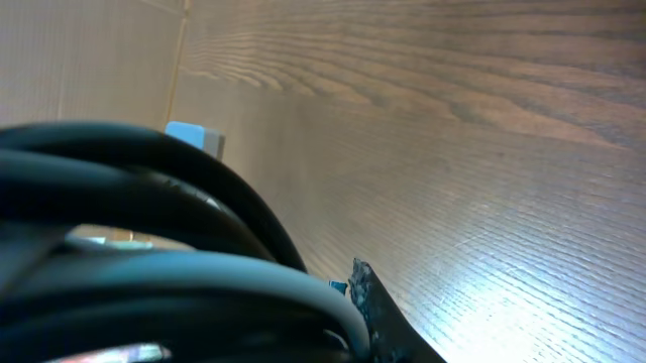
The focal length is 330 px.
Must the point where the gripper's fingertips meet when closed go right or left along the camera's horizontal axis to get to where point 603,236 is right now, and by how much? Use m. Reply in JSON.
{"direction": "right", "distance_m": 0.152}

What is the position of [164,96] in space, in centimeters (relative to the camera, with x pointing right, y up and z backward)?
(-39.1, 21.0, -81.8)

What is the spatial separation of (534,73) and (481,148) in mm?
56

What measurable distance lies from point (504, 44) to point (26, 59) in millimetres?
851

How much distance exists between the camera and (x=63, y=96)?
2.309ft

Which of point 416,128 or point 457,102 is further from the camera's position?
point 416,128

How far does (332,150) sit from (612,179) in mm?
225

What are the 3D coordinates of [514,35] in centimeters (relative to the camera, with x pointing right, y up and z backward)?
(12.9, 9.6, -21.6)

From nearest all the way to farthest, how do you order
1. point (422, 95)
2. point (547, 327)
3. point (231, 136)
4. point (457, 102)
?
point (547, 327), point (457, 102), point (422, 95), point (231, 136)

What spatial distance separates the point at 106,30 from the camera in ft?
2.34

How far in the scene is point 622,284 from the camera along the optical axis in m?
0.17

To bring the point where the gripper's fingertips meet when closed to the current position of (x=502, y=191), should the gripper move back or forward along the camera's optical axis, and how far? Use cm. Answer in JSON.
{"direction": "forward", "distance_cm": 11.9}

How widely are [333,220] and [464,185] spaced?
141 millimetres

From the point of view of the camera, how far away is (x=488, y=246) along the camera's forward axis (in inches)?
8.59

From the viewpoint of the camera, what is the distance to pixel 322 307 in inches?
2.71

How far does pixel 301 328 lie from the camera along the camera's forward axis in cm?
6.5

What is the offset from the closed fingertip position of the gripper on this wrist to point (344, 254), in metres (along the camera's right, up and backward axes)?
(0.024, -0.038, -0.224)

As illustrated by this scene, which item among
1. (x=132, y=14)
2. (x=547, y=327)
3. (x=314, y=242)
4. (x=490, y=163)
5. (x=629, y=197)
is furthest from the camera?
(x=132, y=14)

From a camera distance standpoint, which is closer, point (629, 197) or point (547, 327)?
point (629, 197)

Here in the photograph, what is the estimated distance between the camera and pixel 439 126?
252 mm

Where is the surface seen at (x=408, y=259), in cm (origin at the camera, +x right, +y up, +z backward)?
(7.1, -6.5, -26.5)

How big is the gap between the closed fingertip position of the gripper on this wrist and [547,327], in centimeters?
17.1

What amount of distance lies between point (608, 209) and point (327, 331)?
0.609 feet

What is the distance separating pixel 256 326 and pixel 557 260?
0.643ft

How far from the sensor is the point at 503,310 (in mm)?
208

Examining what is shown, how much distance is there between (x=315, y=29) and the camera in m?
0.38

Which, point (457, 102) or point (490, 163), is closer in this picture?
point (490, 163)
